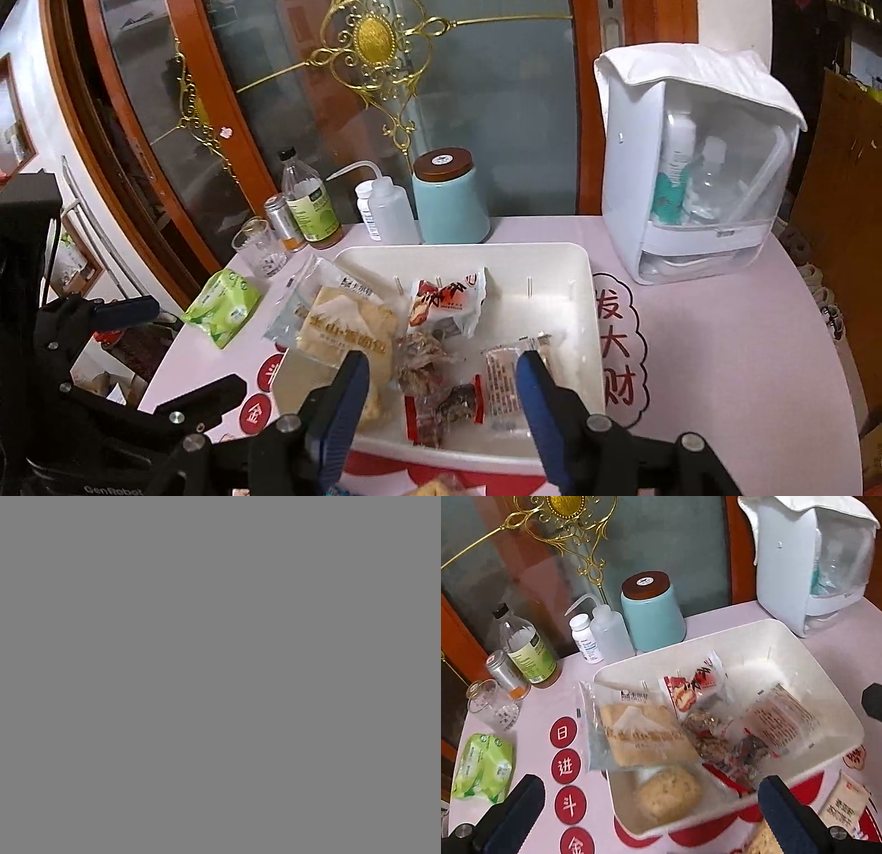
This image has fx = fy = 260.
Input: So how far away from us is the tray near 795,640 in this picture? A rough figure will do. Answer in a sentence.
Output: Relative to the camera, the tray near 795,640 sits at a depth of 14 inches.
Input: So how far away from us is point 684,725 in this picture? A rough figure will do. Answer in a sentence.
Output: Relative to the camera, point 684,725 sits at a depth of 14 inches.
Input: So how far away from us is point 496,794 in this picture? A rough figure will do. Answer in a sentence.
Output: Relative to the camera, point 496,794 sits at a depth of 13 inches.
Input: So how far away from us is point 696,731 in this picture? A rough figure will do. Answer in a sentence.
Output: Relative to the camera, point 696,731 sits at a depth of 13 inches.
